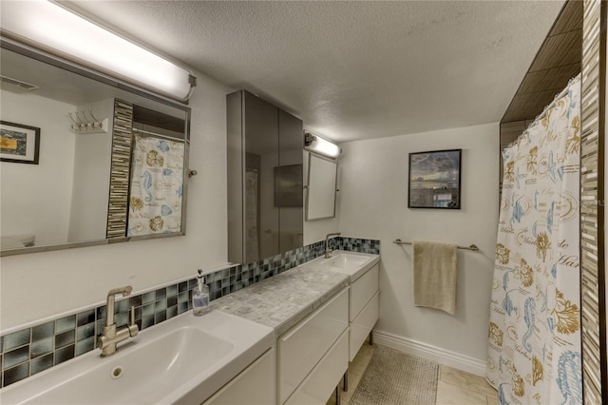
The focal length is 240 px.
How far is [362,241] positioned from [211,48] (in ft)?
7.38

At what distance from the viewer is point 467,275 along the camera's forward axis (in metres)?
2.17

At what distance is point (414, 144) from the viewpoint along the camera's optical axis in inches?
94.5

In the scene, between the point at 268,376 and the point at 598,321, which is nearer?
the point at 598,321

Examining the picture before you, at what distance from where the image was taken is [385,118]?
6.55 feet

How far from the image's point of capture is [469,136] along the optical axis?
2168mm

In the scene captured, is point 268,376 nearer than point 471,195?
Yes

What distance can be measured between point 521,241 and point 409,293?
125 cm

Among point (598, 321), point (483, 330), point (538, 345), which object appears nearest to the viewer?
point (598, 321)

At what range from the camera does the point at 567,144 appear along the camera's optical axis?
2.73 ft

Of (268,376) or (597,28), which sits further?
(268,376)

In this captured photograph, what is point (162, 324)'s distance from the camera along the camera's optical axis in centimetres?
113

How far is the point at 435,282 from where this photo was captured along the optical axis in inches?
88.3

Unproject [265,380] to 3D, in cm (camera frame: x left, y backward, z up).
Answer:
(17, -101, -76)

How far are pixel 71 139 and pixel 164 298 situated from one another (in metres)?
0.78

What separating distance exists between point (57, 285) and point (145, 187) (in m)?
0.47

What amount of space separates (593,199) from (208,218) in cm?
149

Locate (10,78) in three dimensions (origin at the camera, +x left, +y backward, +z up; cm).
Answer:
(92, -74, 39)

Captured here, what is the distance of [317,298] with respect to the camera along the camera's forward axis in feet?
4.66

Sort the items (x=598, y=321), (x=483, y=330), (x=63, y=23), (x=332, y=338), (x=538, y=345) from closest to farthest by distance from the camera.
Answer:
(x=598, y=321), (x=63, y=23), (x=538, y=345), (x=332, y=338), (x=483, y=330)

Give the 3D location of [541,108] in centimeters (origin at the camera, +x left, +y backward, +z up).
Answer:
(-171, -169, 67)

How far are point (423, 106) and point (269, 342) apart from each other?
184 centimetres

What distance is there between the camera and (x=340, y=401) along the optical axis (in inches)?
70.2
